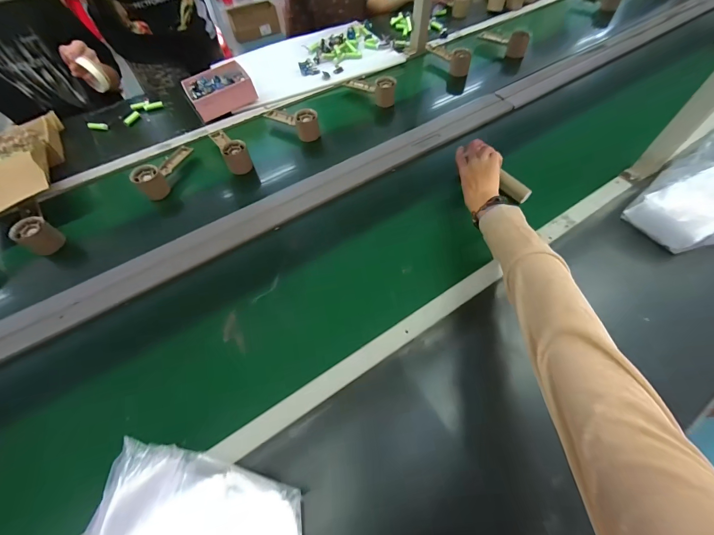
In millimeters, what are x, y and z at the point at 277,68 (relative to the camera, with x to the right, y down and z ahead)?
(-233, -589, 888)

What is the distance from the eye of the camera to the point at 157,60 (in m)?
1.02

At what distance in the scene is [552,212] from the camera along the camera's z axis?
77.8cm

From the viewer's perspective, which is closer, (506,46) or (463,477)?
(463,477)

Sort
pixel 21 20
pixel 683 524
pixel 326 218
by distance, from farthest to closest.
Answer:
pixel 21 20 > pixel 326 218 > pixel 683 524

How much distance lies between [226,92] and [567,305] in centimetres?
90.5

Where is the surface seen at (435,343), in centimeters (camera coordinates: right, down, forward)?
(12.6, 12.2, 48.6)

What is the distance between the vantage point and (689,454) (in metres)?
0.20

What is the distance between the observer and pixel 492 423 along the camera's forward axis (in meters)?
0.46

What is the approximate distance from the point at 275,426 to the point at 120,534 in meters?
0.19

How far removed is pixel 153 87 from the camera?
41.60 inches

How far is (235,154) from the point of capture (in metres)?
0.68

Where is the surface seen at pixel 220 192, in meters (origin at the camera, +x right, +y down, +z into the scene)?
(-0.400, -0.221, 0.884)

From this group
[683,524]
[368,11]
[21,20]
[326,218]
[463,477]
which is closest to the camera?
[683,524]

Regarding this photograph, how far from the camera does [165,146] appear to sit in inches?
30.67

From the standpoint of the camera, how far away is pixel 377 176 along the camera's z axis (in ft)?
2.31

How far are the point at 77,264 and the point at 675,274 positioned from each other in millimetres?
1176

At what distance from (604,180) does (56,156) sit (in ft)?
4.16

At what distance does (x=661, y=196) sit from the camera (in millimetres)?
523

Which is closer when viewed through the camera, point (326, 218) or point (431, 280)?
point (431, 280)

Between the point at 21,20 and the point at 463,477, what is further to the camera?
the point at 21,20

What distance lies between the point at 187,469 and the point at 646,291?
0.80m

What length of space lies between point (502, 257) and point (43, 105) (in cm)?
131.0
